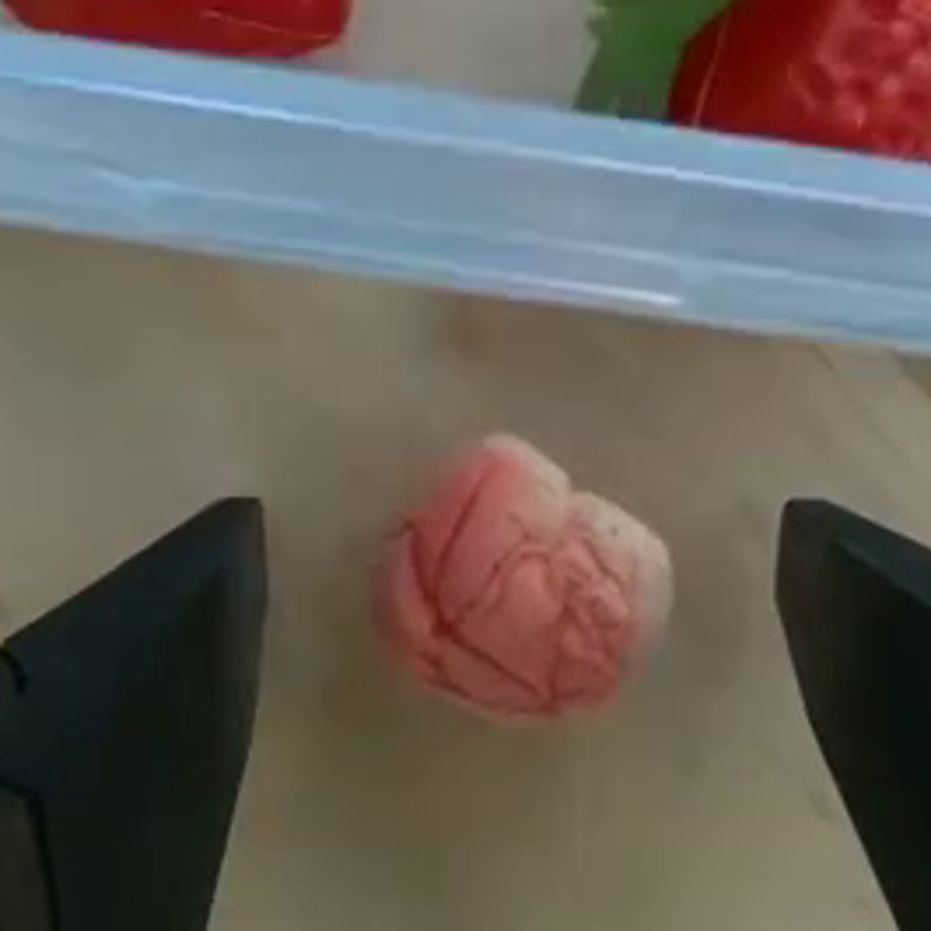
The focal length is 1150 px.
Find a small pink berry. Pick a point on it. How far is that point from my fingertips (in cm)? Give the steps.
Where the fingertips would meet: at (560, 552), depth ≈ 10.9 cm
Small pink berry: at (523, 617), depth ≈ 9.2 cm
Ahead = object depth - fingertip depth = 9.2 - 10.9 = -1.7 cm
Right of the fingertips ≈ -0.5 cm
Down from the fingertips ≈ 0.2 cm
Straight-line distance = sqrt(ahead^2 + right^2 + down^2) = sqrt((-1.7)^2 + (-0.5)^2 + 0.2^2) = 1.8 cm
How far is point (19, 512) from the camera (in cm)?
11.3
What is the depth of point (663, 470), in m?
0.117
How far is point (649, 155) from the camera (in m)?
0.049
